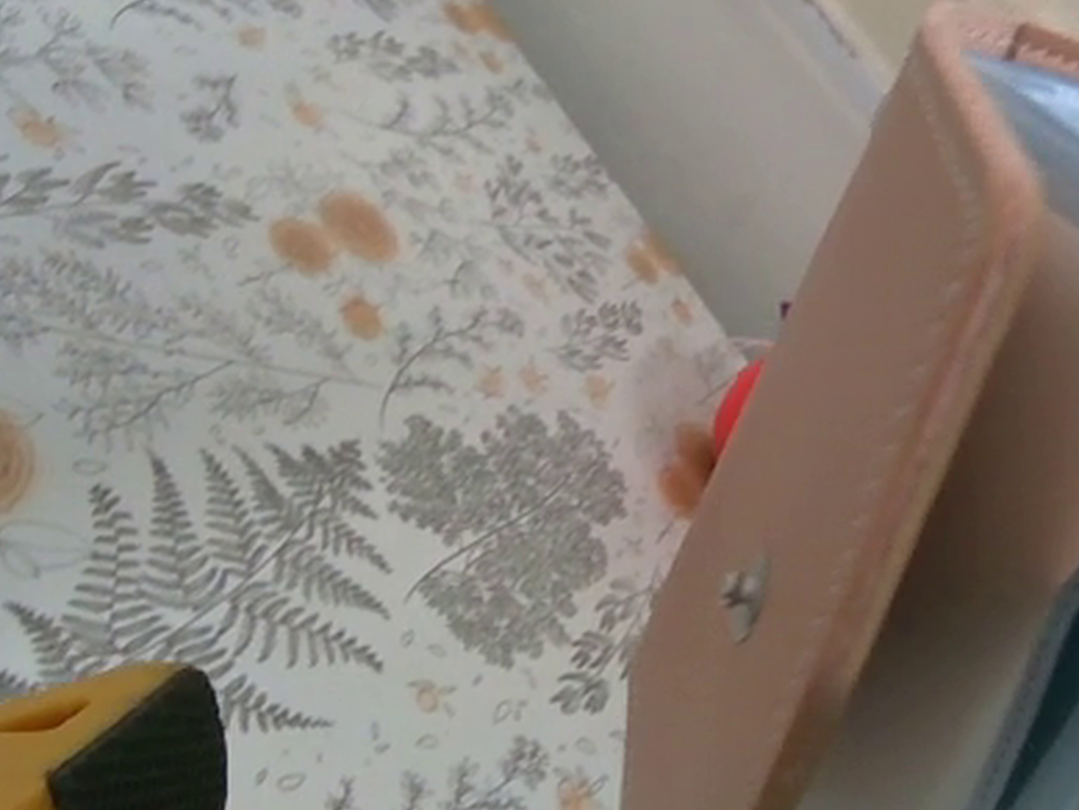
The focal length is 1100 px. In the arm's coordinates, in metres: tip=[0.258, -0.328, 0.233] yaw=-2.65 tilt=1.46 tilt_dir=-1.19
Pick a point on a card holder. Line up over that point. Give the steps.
Card holder: at (891, 525)
Spot straight below the gripper: (681, 712)
Gap right in the picture ~ -0.002 m
Gap up in the picture ~ 0.002 m
Picture right, in the arm's axes = (cos(yaw), sin(yaw)) = (cos(-2.65), sin(-2.65)) = (-0.882, -0.472)
Picture up, in the arm's axes = (-sin(yaw), cos(yaw)) = (0.472, -0.882)
Move = gap right * picture right + gap up * picture up = -0.002 * (-0.882, -0.472) + 0.002 * (0.472, -0.882) = (0.003, -0.001) m
New position = tip + move = (0.258, -0.328) + (0.003, -0.001) = (0.261, -0.329) m
Distance to move = sqrt(0.003**2 + (-0.001)**2) = 0.003 m
Lined up before moving (within 0.02 m)? 0.003 < 0.02, so yes
